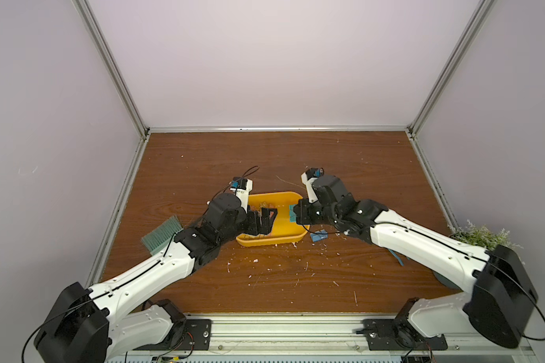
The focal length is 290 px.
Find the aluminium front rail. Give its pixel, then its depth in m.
(286, 334), 0.759 m
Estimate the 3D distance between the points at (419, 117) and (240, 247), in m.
0.909
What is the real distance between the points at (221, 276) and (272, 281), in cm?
15.2
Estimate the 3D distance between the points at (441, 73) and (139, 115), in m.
1.202
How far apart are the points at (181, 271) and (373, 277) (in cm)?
58.6
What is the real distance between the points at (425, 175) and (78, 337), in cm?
114.5
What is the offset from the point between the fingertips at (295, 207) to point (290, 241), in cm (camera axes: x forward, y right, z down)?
7.4, -0.8, 12.1
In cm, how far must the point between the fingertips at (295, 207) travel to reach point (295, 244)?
15.4
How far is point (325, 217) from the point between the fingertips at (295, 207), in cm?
16.3
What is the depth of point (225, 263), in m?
0.874
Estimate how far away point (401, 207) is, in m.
0.997
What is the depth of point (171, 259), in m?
0.540
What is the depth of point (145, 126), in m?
1.281
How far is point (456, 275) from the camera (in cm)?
45.1
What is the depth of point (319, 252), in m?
0.892
